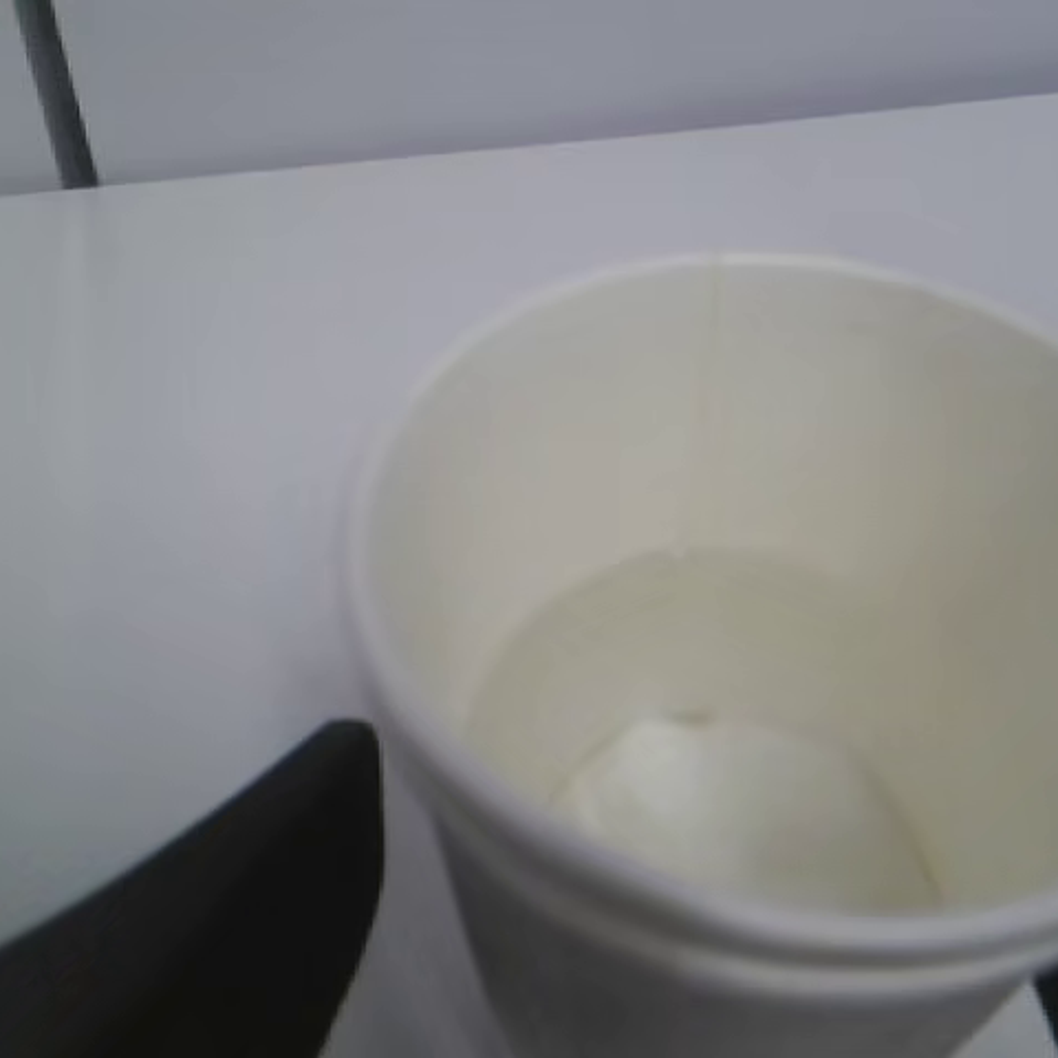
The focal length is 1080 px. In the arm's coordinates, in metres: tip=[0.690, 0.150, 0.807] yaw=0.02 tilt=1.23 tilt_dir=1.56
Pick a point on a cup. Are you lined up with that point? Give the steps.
Cup: pixel (726, 781)
Where the gripper would land, going straight down: (690, 901)
Error right in the picture ≈ 0.005 m
Error up in the picture ≈ 0.018 m
Picture right, in the arm's axes = (cos(yaw), sin(yaw)) = (cos(0.02), sin(0.02)) = (1.000, 0.020)
Picture up, in the arm's axes = (-sin(yaw), cos(yaw)) = (-0.020, 1.000)
Move = error right × picture right + error up × picture up = 0.005 × (1.000, 0.020) + 0.018 × (-0.020, 1.000) = (0.005, 0.018) m
New position = tip + move = (0.690, 0.150) + (0.005, 0.018) = (0.695, 0.168) m
Distance to move = √(0.005² + 0.018²) = 0.019 m
Lined up (within 0.02 m)? 0.019 < 0.02, so yes
